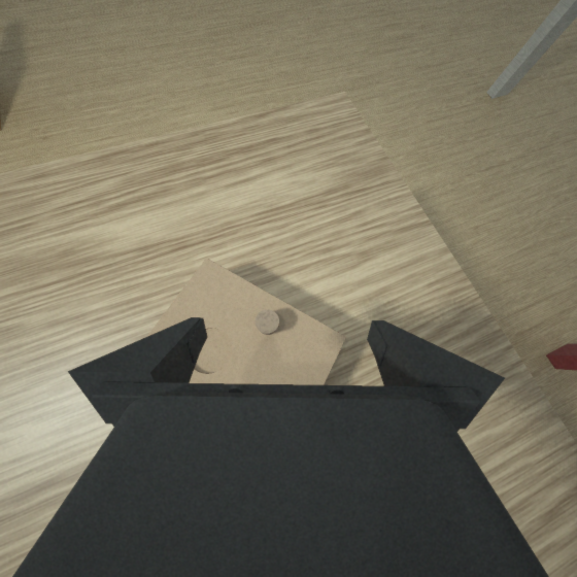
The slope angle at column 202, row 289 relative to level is 0°.
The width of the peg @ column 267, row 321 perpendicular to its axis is 25 millimeters.
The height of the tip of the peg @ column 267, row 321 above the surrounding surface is 21 millimeters.
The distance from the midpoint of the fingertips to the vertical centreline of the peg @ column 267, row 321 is 24 millimeters.
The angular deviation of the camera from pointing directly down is 17°.
